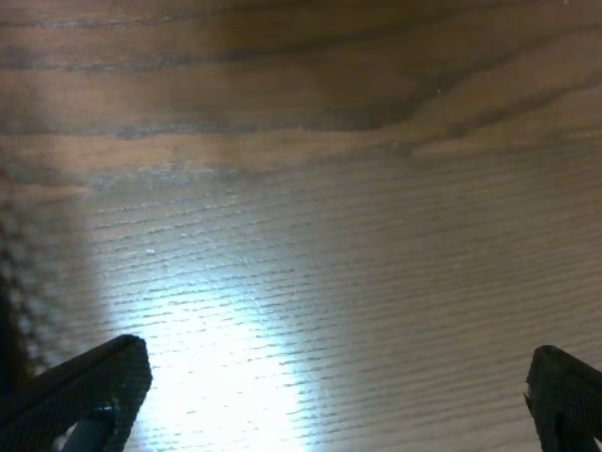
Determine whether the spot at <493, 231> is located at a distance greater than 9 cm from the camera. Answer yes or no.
yes
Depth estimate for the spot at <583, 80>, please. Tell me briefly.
Roughly 17.9 cm from the viewpoint.
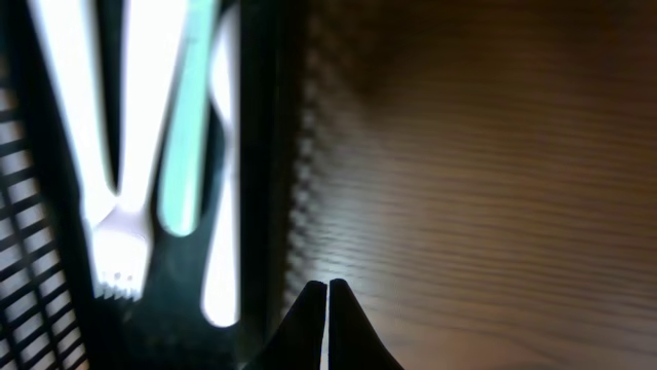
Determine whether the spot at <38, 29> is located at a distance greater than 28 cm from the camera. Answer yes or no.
no
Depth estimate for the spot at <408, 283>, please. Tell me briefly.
Roughly 17.1 cm from the viewpoint.
